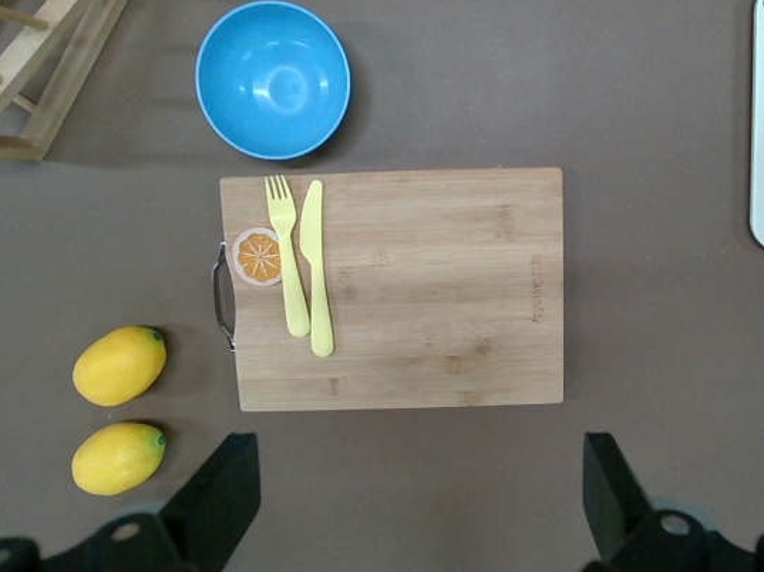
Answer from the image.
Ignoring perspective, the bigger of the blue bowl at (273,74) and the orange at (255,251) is the blue bowl.
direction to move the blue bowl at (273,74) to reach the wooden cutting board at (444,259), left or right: right
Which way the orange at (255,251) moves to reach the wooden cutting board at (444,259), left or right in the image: right.
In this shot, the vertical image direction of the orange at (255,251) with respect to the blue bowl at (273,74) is down.
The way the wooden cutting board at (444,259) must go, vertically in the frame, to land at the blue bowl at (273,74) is up.
